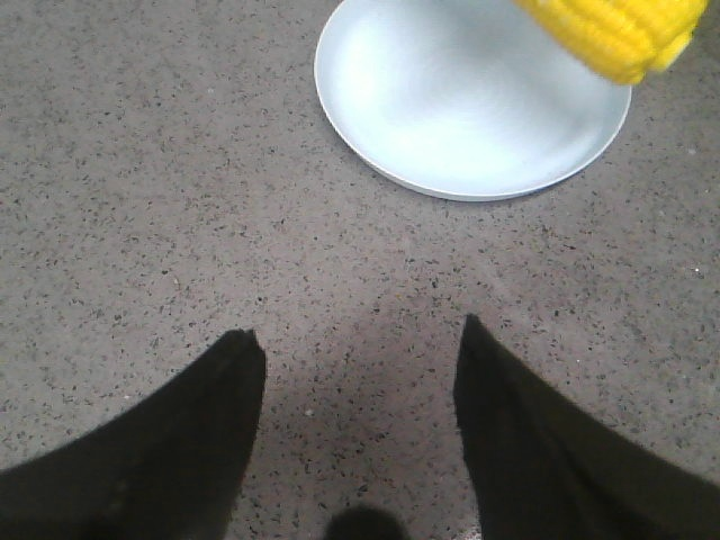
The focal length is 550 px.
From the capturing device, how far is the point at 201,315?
28.1cm

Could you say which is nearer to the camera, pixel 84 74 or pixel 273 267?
pixel 273 267

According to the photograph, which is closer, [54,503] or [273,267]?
[54,503]

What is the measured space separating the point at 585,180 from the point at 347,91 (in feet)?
0.486

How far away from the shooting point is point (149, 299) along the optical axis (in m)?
0.286

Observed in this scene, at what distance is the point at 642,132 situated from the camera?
325 mm

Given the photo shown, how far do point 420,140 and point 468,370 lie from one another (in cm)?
22.5

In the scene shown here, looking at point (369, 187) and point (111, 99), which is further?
point (111, 99)

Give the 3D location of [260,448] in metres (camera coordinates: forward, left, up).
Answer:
(0.252, 0.046, -0.092)

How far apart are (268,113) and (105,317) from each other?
0.493ft

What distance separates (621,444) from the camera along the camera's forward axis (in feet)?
0.253

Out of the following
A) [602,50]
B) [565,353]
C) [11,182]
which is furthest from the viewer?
[11,182]

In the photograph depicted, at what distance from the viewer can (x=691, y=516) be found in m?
0.061

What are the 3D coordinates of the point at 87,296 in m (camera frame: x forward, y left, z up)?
(0.287, 0.142, -0.027)

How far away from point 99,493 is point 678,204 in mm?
318

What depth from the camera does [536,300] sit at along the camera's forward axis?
11.03 inches

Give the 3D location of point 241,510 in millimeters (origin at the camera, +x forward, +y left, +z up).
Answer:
(240, 52, -115)

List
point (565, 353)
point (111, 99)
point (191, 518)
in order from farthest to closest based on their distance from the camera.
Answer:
point (111, 99), point (565, 353), point (191, 518)

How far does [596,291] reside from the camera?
282 mm

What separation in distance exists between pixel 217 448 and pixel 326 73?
27.4 centimetres

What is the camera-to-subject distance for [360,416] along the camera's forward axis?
0.842ft

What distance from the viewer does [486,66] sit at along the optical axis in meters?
0.348

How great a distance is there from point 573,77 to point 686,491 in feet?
1.045
